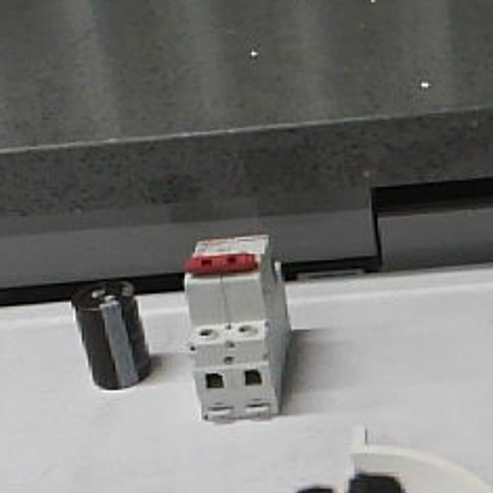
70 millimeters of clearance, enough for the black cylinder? yes
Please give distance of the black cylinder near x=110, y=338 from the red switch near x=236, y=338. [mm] 77 millimeters
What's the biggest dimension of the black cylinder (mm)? 53 millimeters
